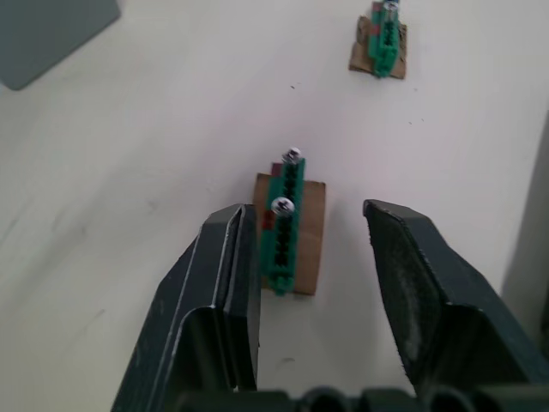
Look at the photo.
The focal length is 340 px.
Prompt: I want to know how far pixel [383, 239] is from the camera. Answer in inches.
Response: 3.4 inches

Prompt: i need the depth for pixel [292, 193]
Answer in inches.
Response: 4.4 inches

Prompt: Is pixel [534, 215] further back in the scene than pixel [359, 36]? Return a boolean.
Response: False

